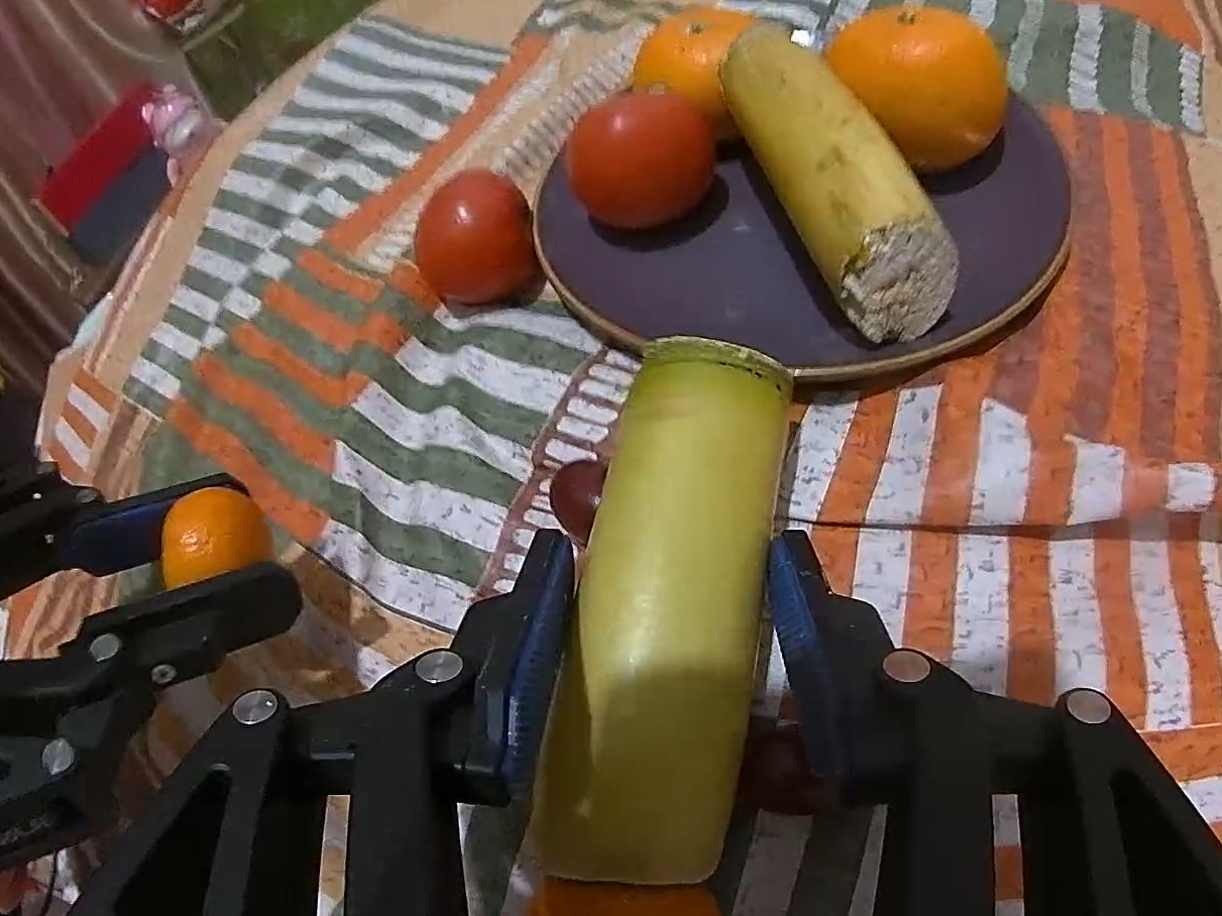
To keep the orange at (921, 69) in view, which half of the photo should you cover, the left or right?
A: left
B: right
A
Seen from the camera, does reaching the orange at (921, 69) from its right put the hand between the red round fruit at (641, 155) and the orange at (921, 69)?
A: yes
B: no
B
